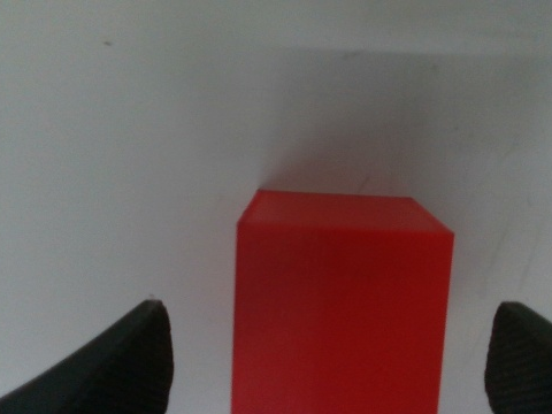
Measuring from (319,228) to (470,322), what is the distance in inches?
3.27

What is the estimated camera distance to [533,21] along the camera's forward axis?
0.479 feet

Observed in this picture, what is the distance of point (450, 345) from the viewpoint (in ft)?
0.565

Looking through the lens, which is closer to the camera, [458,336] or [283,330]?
[283,330]

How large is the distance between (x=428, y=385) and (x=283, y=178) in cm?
7.2

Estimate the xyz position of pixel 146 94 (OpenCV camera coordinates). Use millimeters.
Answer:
(-39, -34, 159)

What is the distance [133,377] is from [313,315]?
0.136ft

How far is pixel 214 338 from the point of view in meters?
0.175

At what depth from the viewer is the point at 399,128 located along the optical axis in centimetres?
15.5

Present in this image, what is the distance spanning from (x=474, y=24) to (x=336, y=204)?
65 mm

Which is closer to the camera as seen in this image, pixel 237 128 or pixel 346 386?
pixel 346 386

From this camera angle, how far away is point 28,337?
0.177 meters

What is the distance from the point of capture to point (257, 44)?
153 mm

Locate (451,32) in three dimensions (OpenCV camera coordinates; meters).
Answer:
(0.050, -0.050, 0.148)

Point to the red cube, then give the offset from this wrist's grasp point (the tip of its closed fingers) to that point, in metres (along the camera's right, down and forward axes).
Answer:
(342, 305), offset (0.003, -0.009, 0.001)

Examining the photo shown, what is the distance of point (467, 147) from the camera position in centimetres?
15.5

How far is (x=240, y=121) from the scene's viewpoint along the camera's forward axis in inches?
6.24
